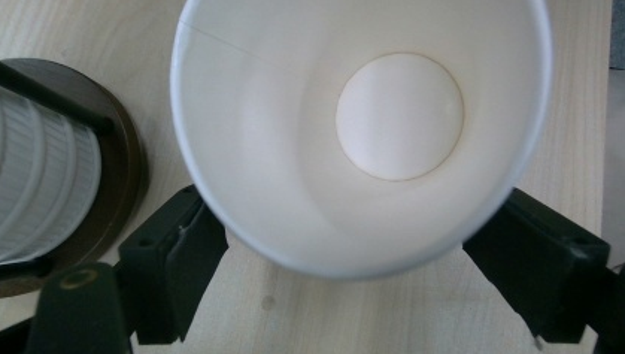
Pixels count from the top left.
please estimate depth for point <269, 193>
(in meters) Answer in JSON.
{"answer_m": 0.08}

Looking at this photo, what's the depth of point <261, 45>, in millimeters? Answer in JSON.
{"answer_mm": 83}

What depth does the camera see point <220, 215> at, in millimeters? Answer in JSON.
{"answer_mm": 68}

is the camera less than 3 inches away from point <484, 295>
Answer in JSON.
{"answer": false}

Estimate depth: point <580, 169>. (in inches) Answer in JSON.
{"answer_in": 6}

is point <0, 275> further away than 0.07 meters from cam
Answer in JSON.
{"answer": true}

